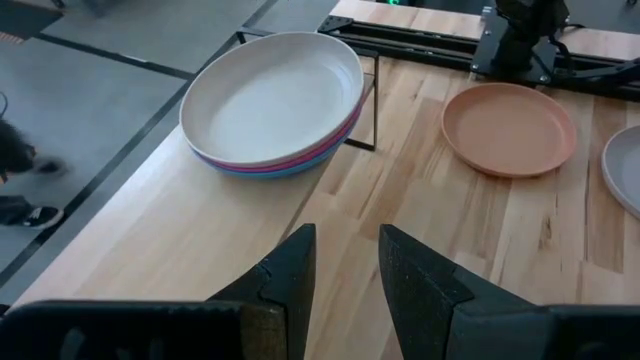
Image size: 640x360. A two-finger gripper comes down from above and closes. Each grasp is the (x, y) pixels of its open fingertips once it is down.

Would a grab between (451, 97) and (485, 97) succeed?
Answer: No

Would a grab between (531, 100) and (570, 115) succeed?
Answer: No

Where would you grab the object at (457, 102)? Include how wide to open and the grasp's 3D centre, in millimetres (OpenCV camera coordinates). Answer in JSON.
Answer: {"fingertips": [[458, 88], [479, 107]], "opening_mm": 56, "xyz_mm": [252, -147, 556]}

